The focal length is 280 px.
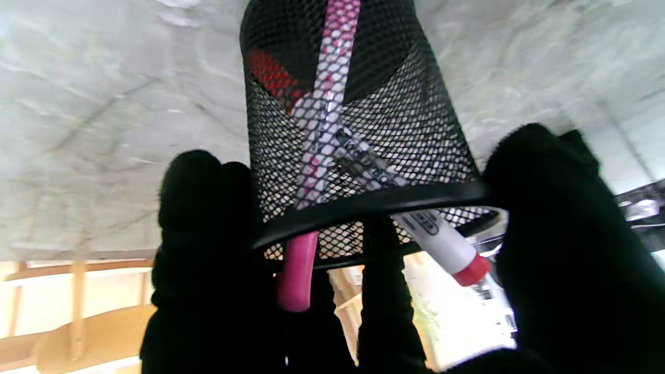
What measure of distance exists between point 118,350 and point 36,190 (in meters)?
0.202

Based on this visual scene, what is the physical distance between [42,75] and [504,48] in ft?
0.757

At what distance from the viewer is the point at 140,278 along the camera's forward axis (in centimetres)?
35.9

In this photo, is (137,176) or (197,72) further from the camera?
(137,176)

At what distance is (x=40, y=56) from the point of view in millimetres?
113

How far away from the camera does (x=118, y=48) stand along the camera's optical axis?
0.117 metres

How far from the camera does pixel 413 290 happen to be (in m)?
0.715

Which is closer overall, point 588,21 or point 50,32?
point 50,32

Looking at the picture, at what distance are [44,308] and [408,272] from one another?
2.236ft

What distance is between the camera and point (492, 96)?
20.2 centimetres

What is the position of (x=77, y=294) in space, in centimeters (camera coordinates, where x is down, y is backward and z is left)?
(11.9, -31.6, 28.0)

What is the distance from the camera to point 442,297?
0.766 metres

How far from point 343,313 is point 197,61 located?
487mm

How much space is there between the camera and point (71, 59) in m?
0.117

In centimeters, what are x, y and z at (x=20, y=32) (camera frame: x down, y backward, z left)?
(-5.9, -10.3, 11.4)

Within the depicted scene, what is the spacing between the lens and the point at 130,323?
32.0 cm

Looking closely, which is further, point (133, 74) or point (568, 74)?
point (568, 74)
